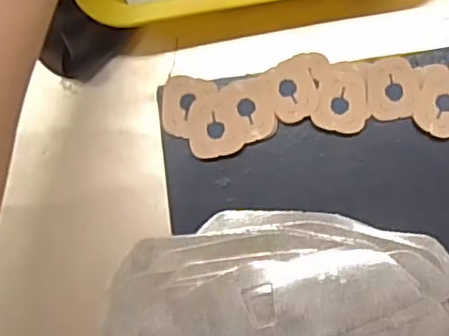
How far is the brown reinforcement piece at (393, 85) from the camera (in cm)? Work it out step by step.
Endpoints: (393, 57), (392, 121)
Actual size ≈ 4.1 cm
Size in pixels = √((393 - 392)² + (121 - 57)²) = 64 px
Focal length ≈ 640 px
Distance = focal length · actual size / size in pixels = 640 · 4.1 / 64 = 41.0 cm
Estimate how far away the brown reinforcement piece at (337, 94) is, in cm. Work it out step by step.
Endpoints: (341, 62), (341, 134)
Actual size ≈ 4.5 cm
Size in pixels = 134 - 62 = 72 px
Distance = focal length · actual size / size in pixels = 640 · 4.5 / 72 = 40.0 cm
